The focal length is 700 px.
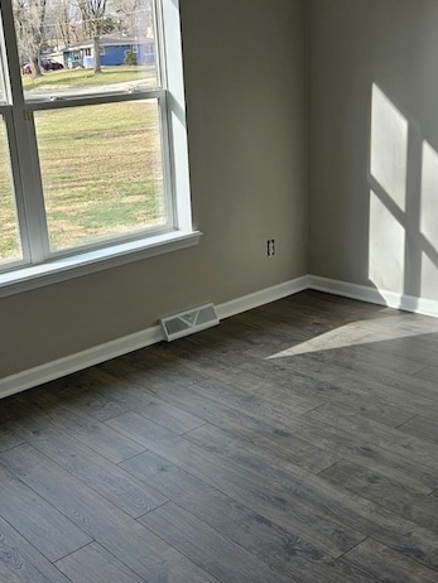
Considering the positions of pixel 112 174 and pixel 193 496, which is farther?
pixel 112 174

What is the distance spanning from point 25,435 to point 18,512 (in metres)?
0.57

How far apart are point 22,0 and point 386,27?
2.07m

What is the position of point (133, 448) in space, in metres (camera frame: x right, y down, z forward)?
(-0.36, 0.66, 2.89)

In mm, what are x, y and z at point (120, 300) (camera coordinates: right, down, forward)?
(-547, 52, 3826)

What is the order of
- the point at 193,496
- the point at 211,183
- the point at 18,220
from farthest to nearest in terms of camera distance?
the point at 211,183 → the point at 18,220 → the point at 193,496

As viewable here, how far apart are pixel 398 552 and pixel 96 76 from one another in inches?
106

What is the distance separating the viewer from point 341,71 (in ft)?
14.4

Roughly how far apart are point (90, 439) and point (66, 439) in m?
0.11

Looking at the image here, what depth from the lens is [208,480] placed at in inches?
104

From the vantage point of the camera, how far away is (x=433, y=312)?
14.1 ft

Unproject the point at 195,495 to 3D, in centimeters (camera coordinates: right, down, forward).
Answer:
(-9, 75, 256)

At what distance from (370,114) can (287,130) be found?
0.53 m

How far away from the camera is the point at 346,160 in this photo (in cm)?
451

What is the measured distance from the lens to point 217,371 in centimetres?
361

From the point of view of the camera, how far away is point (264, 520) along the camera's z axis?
2.40m

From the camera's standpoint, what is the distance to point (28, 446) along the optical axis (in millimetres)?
2932

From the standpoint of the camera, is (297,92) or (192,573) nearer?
(192,573)

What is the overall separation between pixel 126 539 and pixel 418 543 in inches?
37.1

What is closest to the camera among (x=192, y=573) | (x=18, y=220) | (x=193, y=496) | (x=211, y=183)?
(x=192, y=573)

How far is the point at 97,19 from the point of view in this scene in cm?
361

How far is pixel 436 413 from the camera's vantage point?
10.2 feet

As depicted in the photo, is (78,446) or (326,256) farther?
(326,256)
